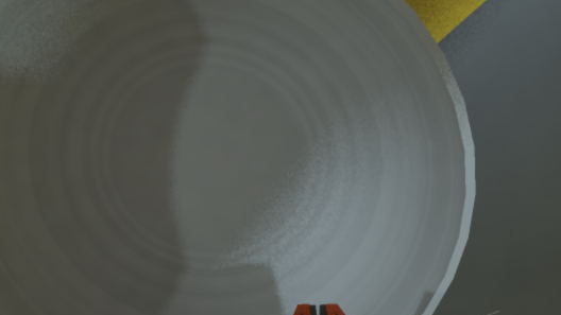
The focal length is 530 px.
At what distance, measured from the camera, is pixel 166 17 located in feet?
0.599

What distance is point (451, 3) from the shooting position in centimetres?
19.5

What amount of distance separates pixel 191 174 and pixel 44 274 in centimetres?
6.8

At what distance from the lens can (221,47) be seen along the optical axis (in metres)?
0.193

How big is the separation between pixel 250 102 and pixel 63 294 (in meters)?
0.104

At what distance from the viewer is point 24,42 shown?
6.62 inches

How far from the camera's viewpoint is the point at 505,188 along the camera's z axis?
21.9 centimetres

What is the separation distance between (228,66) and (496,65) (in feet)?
0.334

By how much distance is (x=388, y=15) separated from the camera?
0.154 m

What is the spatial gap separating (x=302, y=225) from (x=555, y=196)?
0.345 feet

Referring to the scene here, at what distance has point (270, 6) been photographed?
0.579 ft

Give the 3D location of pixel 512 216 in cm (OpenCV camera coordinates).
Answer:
(9.7, 2.5, 22.3)

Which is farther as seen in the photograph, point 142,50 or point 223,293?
point 223,293

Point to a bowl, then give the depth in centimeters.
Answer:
[193,156], 20.8 centimeters

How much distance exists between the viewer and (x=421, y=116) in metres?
0.174

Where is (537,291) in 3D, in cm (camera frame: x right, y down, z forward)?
(11.3, 5.9, 23.5)
